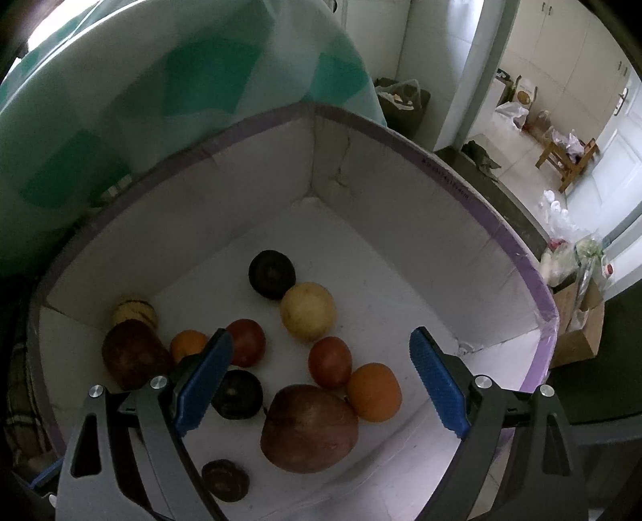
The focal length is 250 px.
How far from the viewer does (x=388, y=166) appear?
0.17 metres

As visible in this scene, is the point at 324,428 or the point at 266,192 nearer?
the point at 324,428

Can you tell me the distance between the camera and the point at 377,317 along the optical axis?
20.3cm

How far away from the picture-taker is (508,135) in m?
1.23

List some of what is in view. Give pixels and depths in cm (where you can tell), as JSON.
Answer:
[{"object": "large red apple", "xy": [309, 427], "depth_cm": 12.0}, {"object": "green-and-white checked cloth", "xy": [161, 80]}, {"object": "yellow fruit", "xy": [308, 311], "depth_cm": 16.7}, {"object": "small wooden stool", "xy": [566, 162]}, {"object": "cardboard box", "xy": [578, 341]}]

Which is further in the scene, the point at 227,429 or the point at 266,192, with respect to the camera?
the point at 266,192

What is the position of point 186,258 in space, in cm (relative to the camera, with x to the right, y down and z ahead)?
(-12.1, -0.7, 19.9)

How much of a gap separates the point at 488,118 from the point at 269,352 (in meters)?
1.60

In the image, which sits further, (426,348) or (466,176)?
(466,176)

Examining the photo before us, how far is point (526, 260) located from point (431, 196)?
7.7 cm

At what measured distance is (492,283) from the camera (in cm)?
14.0

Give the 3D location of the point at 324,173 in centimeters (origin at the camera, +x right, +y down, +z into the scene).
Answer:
(0.3, -8.7, 22.1)

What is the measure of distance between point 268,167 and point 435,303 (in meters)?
0.18

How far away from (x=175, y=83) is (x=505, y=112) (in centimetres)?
241.2

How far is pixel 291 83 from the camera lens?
0.425 feet

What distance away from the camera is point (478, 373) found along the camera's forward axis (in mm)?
143

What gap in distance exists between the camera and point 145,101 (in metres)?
0.08

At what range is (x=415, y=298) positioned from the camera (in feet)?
0.69
